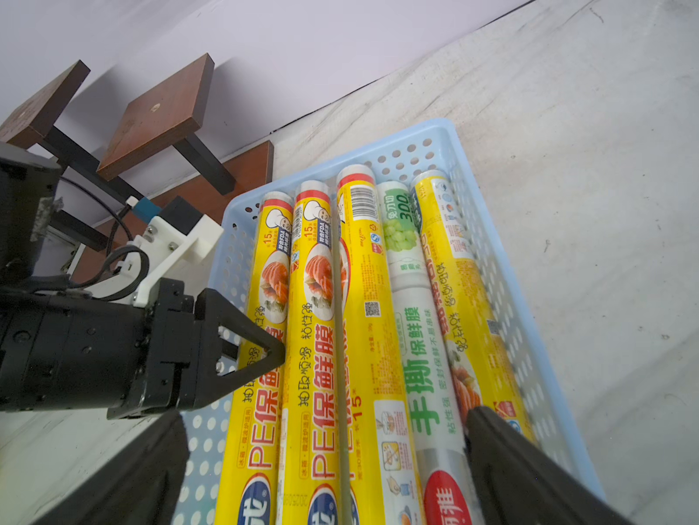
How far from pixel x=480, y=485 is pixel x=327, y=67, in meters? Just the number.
0.521
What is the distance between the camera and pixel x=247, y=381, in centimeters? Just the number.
19.2
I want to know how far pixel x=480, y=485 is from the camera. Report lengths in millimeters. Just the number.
95
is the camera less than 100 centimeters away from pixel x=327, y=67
yes
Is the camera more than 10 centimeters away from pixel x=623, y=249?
yes
